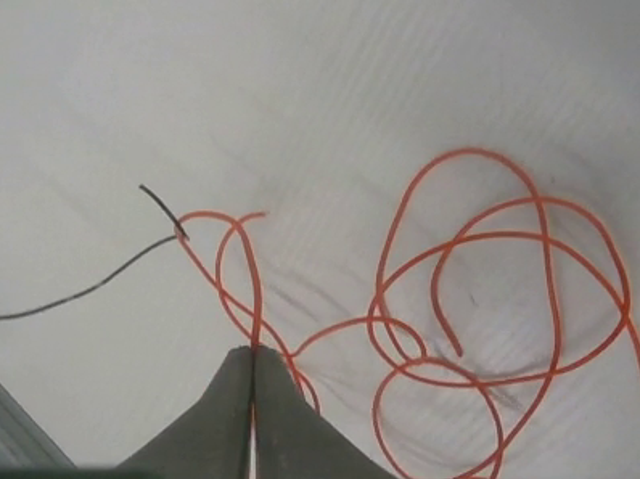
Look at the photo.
Which has the larger depth value, the point at x=309, y=465 or the point at x=153, y=158?
Options: the point at x=309, y=465 | the point at x=153, y=158
Answer: the point at x=153, y=158
How far back from the lens is the point at x=190, y=119?
Options: 107mm | 281mm | 173mm | 456mm
Answer: 281mm
How far does the camera sit from the point at x=193, y=359?
Options: 436mm | 296mm
Answer: 296mm
What's the 3D distance the point at x=526, y=139 to the point at x=7, y=307?
Options: 39mm | 76mm | 149mm | 290mm
Answer: 290mm
